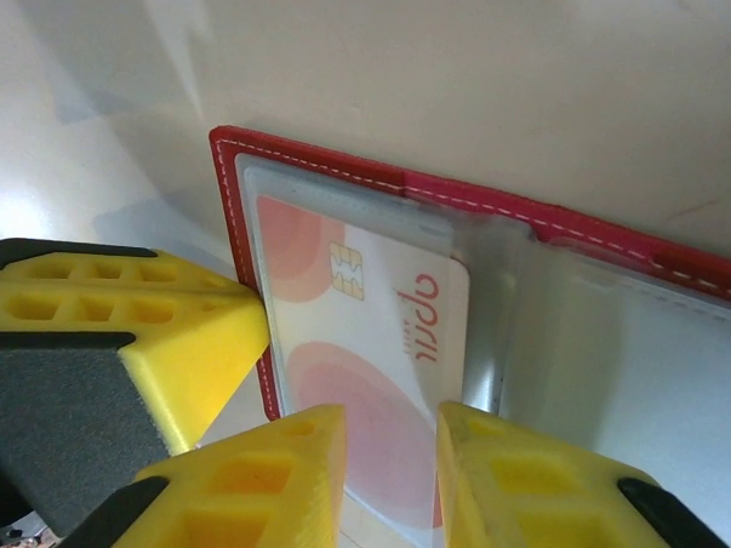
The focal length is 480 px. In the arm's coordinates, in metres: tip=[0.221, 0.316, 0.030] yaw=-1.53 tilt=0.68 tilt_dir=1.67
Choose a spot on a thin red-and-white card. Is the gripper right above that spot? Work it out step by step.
Thin red-and-white card: pixel (364, 366)
Spot straight below the gripper: (413, 406)
Offset right in the picture ≈ -0.014 m
Offset up in the picture ≈ 0.004 m
Picture right, in the arm's axes = (cos(yaw), sin(yaw)) = (cos(-1.53), sin(-1.53)) = (0.041, -0.999)
Picture up, in the arm's axes = (-sin(yaw), cos(yaw)) = (0.999, 0.041)
Move = offset right × picture right + offset up × picture up = -0.014 × (0.041, -0.999) + 0.004 × (0.999, 0.041) = (0.003, 0.014) m
Target = tip + move = (0.221, 0.316) + (0.003, 0.014) = (0.224, 0.330) m
Distance to move = √(0.003² + 0.014²) = 0.014 m
Lined up (within 0.02 m)? 0.014 < 0.02, so yes
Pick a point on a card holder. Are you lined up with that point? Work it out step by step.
Card holder: pixel (581, 227)
Spot straight below the gripper: (413, 406)
Offset right in the picture ≈ 0.023 m
Offset up in the picture ≈ 0.045 m
Picture right, in the arm's axes = (cos(yaw), sin(yaw)) = (cos(-1.53), sin(-1.53)) = (0.041, -0.999)
Picture up, in the arm's axes = (-sin(yaw), cos(yaw)) = (0.999, 0.041)
Move = offset right × picture right + offset up × picture up = 0.023 × (0.041, -0.999) + 0.045 × (0.999, 0.041) = (0.046, -0.021) m
Target = tip + move = (0.221, 0.316) + (0.046, -0.021) = (0.267, 0.295) m
Distance to move = √(0.046² + (-0.021)²) = 0.051 m
Lined up (within 0.02 m)? 0.051 ≥ 0.02, so no
